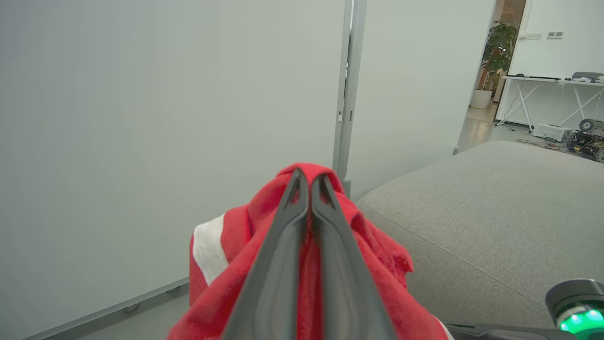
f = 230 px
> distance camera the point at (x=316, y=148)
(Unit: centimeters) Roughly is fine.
76 cm
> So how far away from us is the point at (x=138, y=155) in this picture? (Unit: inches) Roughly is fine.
18 in
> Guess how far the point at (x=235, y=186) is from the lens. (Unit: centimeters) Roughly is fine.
63 cm
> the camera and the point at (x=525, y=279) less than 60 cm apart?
yes
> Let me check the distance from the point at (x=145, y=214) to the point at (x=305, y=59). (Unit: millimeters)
550 mm
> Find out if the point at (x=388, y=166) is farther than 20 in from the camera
yes
